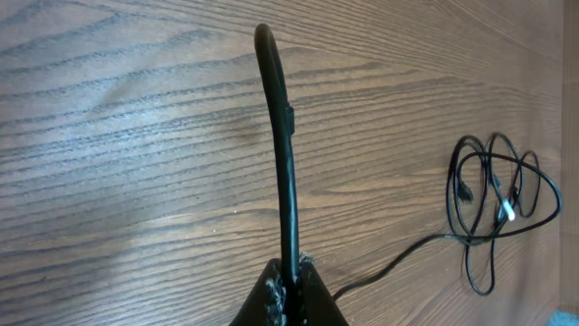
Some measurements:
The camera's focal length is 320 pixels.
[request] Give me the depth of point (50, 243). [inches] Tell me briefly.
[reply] Depth: 6.4 inches.
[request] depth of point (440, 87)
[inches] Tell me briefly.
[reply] I'd estimate 15.9 inches.
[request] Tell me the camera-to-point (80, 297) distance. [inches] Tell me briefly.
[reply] 6.8 inches, roughly.
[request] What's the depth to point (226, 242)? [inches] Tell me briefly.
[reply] It's about 8.8 inches away.
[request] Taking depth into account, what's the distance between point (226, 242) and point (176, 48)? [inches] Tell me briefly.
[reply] Close to 5.2 inches.
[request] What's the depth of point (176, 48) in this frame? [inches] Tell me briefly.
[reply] It's 7.8 inches away.
